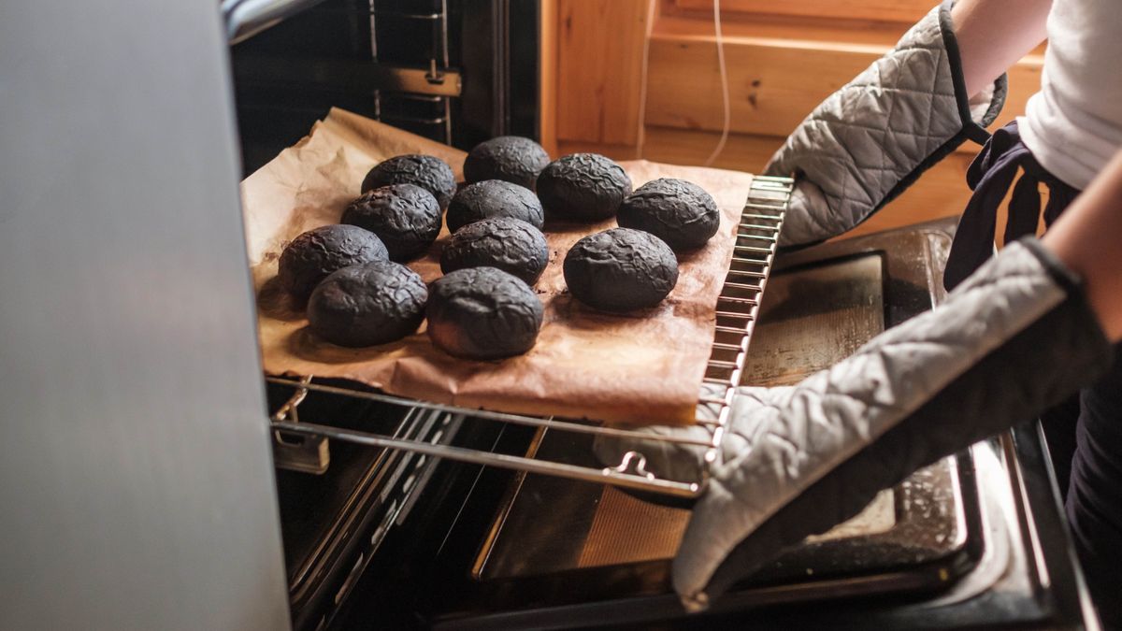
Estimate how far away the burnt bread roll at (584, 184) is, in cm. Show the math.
Edges: (535, 188), (632, 188)
True size ≈ 12.3 cm
Apparent size = 632 − 535 = 97 px
Focal length ≈ 920 px
Distance from the camera = focal length × true size / apparent size = 920 × 12.3 / 97 = 116.7 cm
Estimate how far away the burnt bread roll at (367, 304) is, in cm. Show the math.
Edges: (307, 304), (425, 304)
True size ≈ 11.5 cm
Apparent size = 425 − 307 = 118 px
Distance from the camera = focal length × true size / apparent size = 920 × 11.5 / 118 = 89.7 cm
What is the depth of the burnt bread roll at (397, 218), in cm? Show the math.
Edges: (363, 192), (433, 243)
True size ≈ 10.2 cm
Apparent size = √((433 − 363)² + (243 − 192)²) = 87 px
Distance from the camera = focal length × true size / apparent size = 920 × 10.2 / 87 = 107.9 cm
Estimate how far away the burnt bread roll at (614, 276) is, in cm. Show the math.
Edges: (562, 270), (679, 270)
True size ≈ 12.3 cm
Apparent size = 679 − 562 = 117 px
Distance from the camera = focal length × true size / apparent size = 920 × 12.3 / 117 = 96.7 cm
